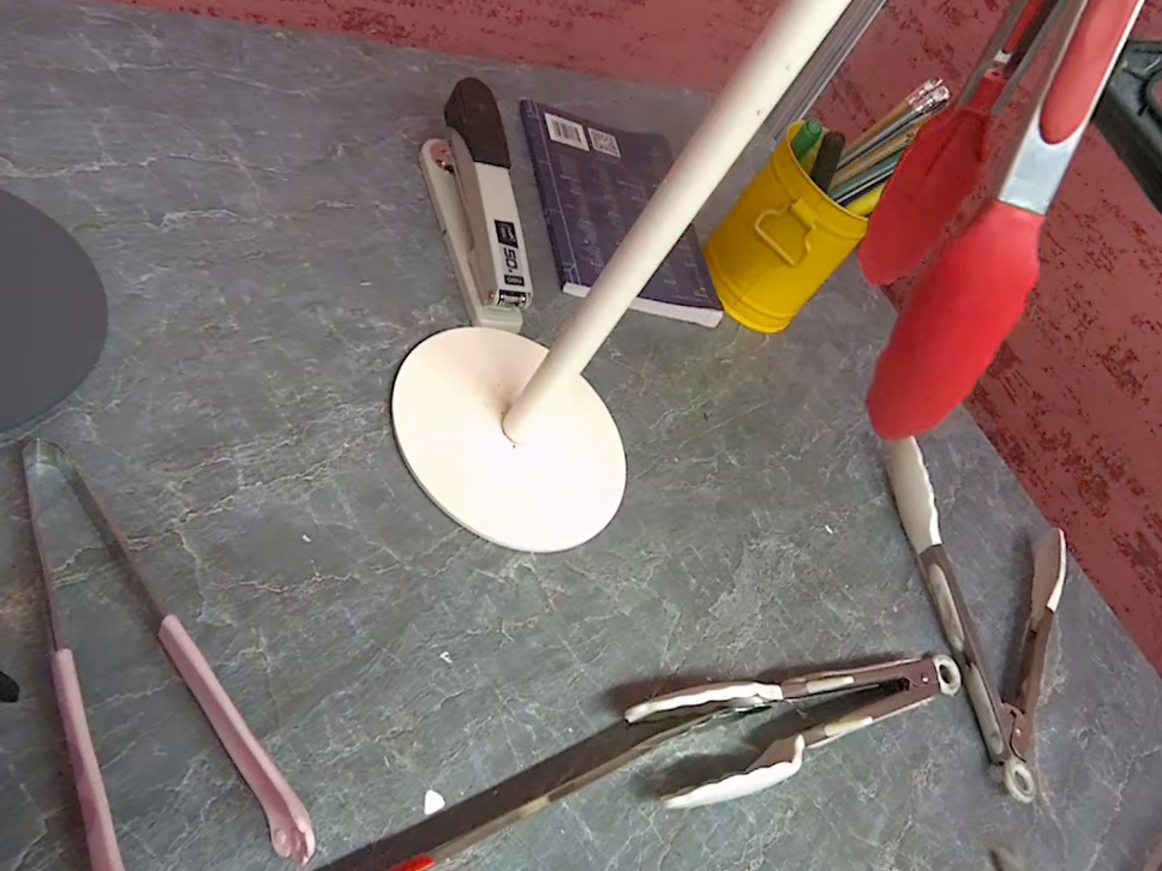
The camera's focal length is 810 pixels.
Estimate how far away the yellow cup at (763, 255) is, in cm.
56.9
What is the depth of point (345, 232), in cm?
47.4
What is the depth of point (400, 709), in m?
0.344
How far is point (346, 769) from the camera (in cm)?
32.1
